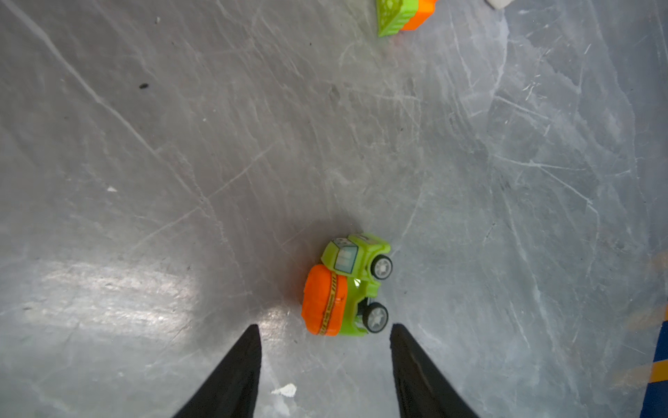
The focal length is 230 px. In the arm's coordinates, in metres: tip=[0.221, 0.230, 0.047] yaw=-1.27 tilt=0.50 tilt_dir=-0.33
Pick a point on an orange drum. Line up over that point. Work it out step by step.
Orange drum: pixel (325, 289)
Going straight down, the gripper lands at: (311, 312)
Gap right in the picture ≈ 0.007 m
Gap up in the picture ≈ 0.010 m
Picture right, in the arm's axes = (cos(yaw), sin(yaw)) = (cos(-1.27), sin(-1.27)) = (0.296, -0.955)
Picture up, in the arm's axes = (-sin(yaw), cos(yaw)) = (0.955, 0.296)
Move = gap right × picture right + gap up × picture up = 0.007 × (0.296, -0.955) + 0.010 × (0.955, 0.296) = (0.012, -0.004) m
New position = tip + move = (0.221, 0.230) + (0.012, -0.004) = (0.233, 0.226) m
Length of the move = √(0.012² + (-0.004)²) = 0.013 m
Lined up before moving (within 0.02 m)? 0.013 < 0.02, so yes
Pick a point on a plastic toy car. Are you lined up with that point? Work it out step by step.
Plastic toy car: pixel (339, 309)
Going straight down, the gripper lands at: (311, 312)
Gap right in the picture ≈ 0.013 m
Gap up in the picture ≈ 0.001 m
Picture right, in the arm's axes = (cos(yaw), sin(yaw)) = (cos(-1.27), sin(-1.27)) = (0.296, -0.955)
Picture up, in the arm's axes = (-sin(yaw), cos(yaw)) = (0.955, 0.296)
Move = gap right × picture right + gap up × picture up = 0.013 × (0.296, -0.955) + 0.001 × (0.955, 0.296) = (0.005, -0.012) m
New position = tip + move = (0.221, 0.230) + (0.005, -0.012) = (0.226, 0.218) m
Length of the move = √(0.005² + (-0.012)²) = 0.013 m
Lined up (within 0.02 m)? 0.013 < 0.02, so yes
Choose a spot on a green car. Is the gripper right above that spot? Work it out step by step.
Green car: pixel (353, 257)
Going straight down, the gripper lands at: (311, 312)
Gap right in the picture ≈ 0.021 m
Gap up in the picture ≈ 0.024 m
Picture right, in the arm's axes = (cos(yaw), sin(yaw)) = (cos(-1.27), sin(-1.27)) = (0.296, -0.955)
Picture up, in the arm's axes = (-sin(yaw), cos(yaw)) = (0.955, 0.296)
Move = gap right × picture right + gap up × picture up = 0.021 × (0.296, -0.955) + 0.024 × (0.955, 0.296) = (0.029, -0.013) m
New position = tip + move = (0.221, 0.230) + (0.029, -0.013) = (0.250, 0.217) m
Length of the move = √(0.029² + (-0.013)²) = 0.032 m
Lined up (within 0.02 m)? 0.032 ≥ 0.02, so no
